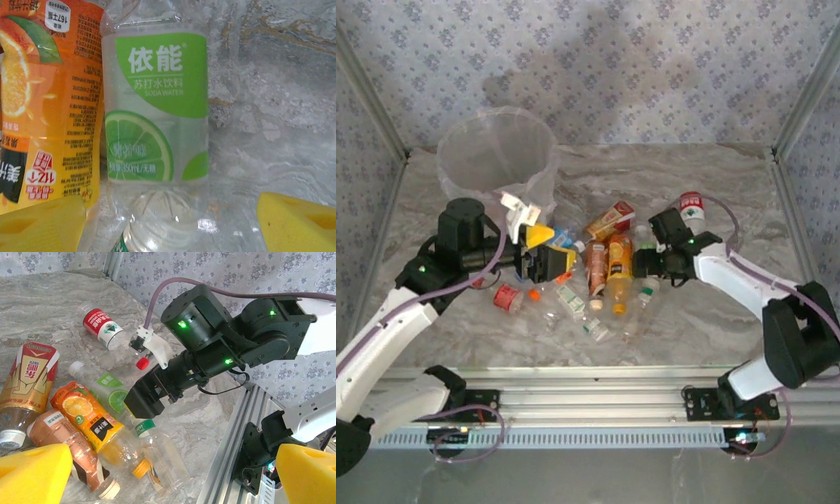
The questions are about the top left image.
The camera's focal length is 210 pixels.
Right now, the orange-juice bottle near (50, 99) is 3.2 in from the gripper tips.
